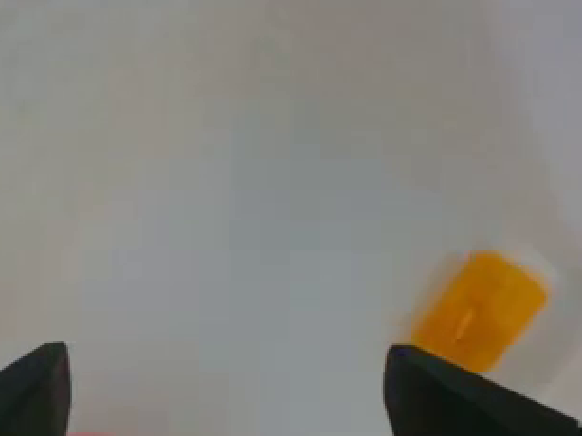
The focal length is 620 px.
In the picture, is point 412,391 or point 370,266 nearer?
point 412,391

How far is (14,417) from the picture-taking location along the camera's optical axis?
2.81 inches

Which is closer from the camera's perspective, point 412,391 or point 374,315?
point 412,391

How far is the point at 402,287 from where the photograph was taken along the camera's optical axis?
39.5 cm

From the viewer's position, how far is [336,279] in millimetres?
389

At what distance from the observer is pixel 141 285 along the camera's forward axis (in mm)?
355

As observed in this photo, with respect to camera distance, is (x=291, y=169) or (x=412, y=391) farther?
(x=291, y=169)

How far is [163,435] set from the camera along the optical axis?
1.084 ft

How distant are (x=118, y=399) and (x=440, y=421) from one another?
0.905ft

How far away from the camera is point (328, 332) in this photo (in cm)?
37.4

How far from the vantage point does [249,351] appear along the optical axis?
36.0cm

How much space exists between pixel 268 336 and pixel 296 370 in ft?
0.08

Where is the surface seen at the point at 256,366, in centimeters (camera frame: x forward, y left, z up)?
(35.8, 2.0, -8.7)

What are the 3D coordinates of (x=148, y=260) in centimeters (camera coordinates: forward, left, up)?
(36.0, 8.5, -2.5)

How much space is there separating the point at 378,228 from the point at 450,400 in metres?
0.30

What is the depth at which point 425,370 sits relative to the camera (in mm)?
96

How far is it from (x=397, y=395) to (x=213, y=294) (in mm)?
272
